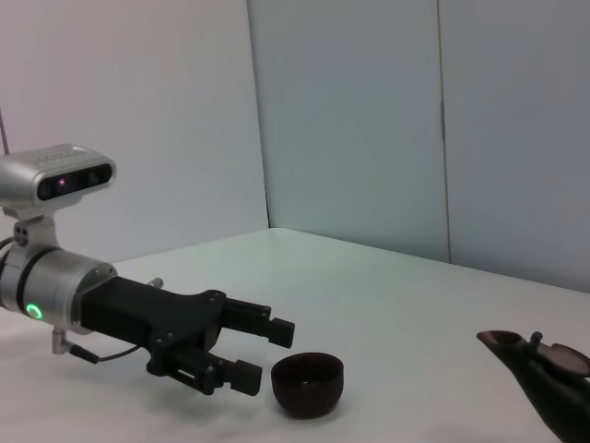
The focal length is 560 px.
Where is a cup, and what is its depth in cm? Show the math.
Position in the image: (308, 381)
Opposite edges: (272, 385), (343, 385)
Size in pixels = 343 - 272 = 71 px
Real size ≈ 4.9 cm
Depth = focal length · real size / size in pixels = 560 · 4.9 / 71 = 38.6 cm
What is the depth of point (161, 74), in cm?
85.9
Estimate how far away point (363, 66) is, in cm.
76.6
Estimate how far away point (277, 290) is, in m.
0.66
